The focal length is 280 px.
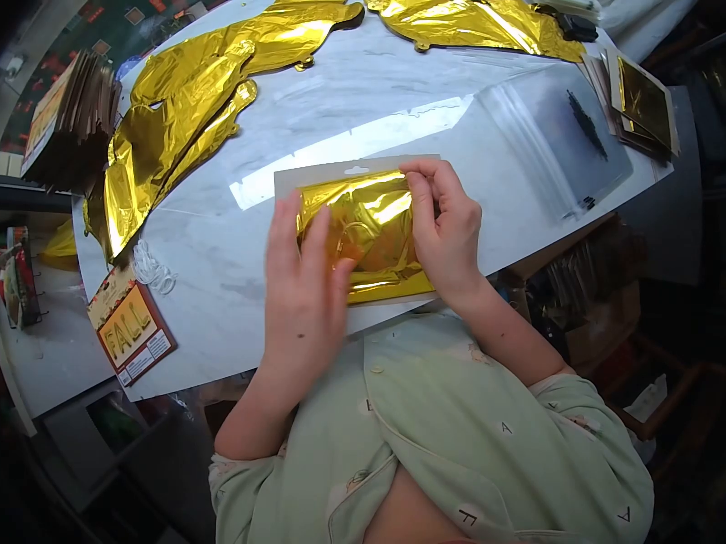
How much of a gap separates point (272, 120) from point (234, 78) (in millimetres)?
102

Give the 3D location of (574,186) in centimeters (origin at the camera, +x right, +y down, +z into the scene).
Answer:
(28.9, -11.5, 28.7)

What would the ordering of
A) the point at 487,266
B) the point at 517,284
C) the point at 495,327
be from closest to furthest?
1. the point at 495,327
2. the point at 487,266
3. the point at 517,284

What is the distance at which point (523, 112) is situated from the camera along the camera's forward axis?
280 mm

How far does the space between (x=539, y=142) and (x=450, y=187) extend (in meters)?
0.190

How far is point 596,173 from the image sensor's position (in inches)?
11.17

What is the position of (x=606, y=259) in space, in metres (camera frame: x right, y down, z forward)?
(0.701, -0.030, 0.578)

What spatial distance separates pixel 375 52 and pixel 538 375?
46.4 centimetres

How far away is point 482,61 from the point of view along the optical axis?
0.275m

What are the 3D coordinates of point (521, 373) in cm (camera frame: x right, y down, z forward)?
(18.8, 12.4, 27.9)

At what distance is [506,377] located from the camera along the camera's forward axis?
24.0 centimetres

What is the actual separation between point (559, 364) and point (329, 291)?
12.17 inches

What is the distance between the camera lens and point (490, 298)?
266 millimetres

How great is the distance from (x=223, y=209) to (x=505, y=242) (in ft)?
1.113

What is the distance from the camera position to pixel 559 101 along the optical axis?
0.902 ft

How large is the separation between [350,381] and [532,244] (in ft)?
0.871

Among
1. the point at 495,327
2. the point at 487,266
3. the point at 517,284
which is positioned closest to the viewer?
the point at 495,327

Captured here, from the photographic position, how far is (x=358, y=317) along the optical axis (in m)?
0.306

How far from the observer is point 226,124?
0.291 m

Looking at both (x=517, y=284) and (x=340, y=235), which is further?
(x=517, y=284)

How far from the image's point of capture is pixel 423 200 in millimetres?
250
